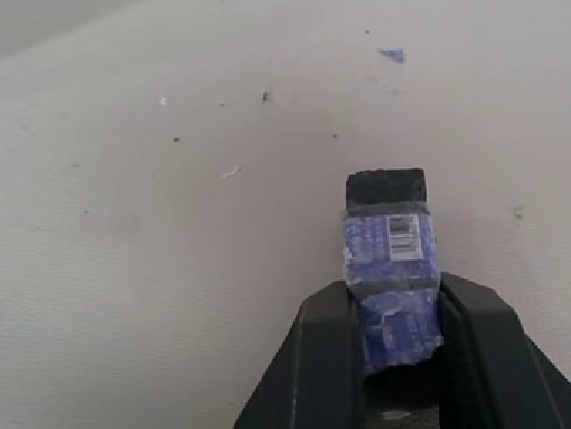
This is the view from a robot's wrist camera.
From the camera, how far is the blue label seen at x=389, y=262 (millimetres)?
roughly 89 millimetres
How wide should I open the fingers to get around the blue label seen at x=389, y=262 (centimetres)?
roughly 1.2 centimetres
